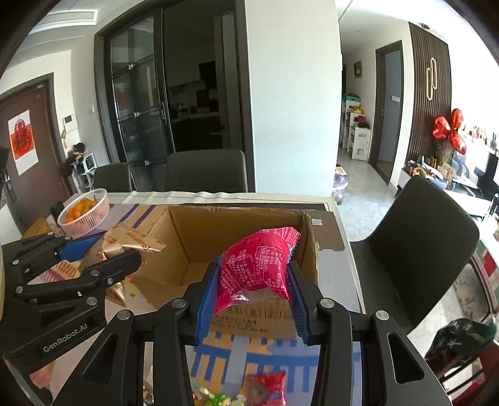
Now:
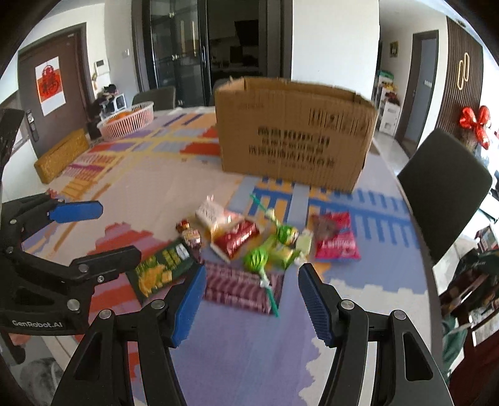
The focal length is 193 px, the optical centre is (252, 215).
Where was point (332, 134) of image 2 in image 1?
[258, 318]
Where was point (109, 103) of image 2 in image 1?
[79, 164]
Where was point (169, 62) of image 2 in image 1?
[133, 119]
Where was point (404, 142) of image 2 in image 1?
[378, 164]
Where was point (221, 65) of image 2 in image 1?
[189, 112]
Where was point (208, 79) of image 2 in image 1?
[170, 134]
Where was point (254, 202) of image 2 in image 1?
[195, 362]
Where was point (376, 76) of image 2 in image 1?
[343, 101]
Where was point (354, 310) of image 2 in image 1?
on the gripper
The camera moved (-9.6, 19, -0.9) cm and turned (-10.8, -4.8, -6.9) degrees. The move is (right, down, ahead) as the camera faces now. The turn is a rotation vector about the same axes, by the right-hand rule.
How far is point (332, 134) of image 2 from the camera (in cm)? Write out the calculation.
In image 1: (258, 318)
Lens distortion: too large to triangulate
Depth by eye ≈ 22.8 cm
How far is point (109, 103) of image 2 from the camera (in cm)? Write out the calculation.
In image 1: (79, 164)
Lens distortion: too large to triangulate
Depth by eye ≈ 141.9 cm
